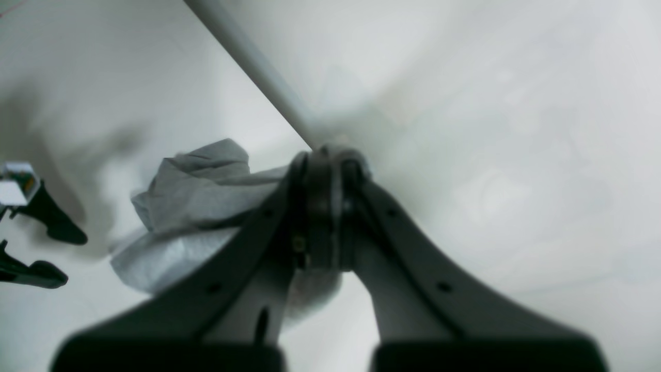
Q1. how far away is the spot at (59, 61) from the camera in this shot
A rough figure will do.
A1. The spot at (59, 61) sits about 434 mm away.

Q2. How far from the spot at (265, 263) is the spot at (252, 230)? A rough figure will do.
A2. Roughly 12 mm.

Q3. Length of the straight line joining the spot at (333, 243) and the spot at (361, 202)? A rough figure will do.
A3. Approximately 18 mm.

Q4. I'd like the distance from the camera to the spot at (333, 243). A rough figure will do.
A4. The camera is 97 mm from the spot at (333, 243).

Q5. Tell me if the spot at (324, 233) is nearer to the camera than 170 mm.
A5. Yep

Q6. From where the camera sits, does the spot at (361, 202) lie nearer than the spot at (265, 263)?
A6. Nope

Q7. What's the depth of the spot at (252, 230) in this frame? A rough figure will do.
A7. Roughly 78 mm.

